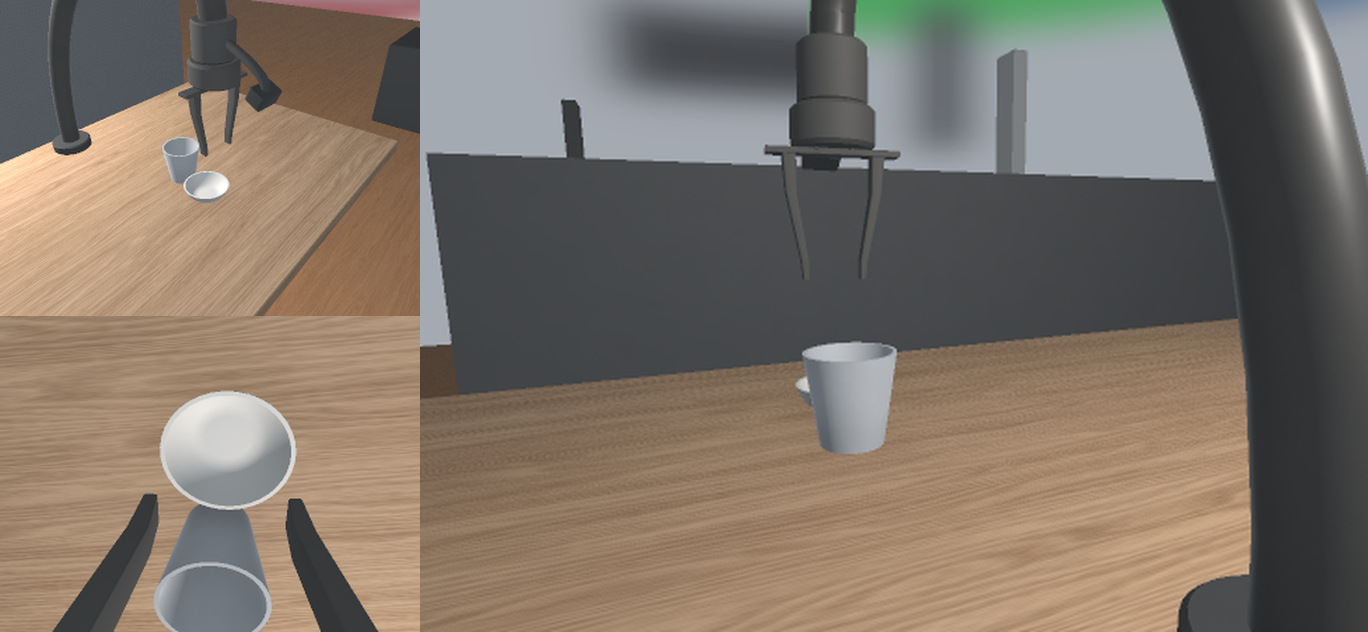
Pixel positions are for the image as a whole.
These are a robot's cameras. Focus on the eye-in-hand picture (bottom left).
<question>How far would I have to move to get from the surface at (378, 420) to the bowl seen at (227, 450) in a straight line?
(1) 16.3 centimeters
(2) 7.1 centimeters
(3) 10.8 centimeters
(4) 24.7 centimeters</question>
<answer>3</answer>
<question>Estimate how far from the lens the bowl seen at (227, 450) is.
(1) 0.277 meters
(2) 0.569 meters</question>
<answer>1</answer>
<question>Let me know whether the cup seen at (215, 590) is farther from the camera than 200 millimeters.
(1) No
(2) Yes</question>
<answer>2</answer>
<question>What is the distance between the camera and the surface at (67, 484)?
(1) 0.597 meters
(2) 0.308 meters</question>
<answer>2</answer>
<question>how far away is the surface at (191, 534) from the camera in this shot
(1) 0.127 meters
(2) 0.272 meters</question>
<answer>2</answer>
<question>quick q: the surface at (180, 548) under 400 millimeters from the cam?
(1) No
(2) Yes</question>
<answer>2</answer>
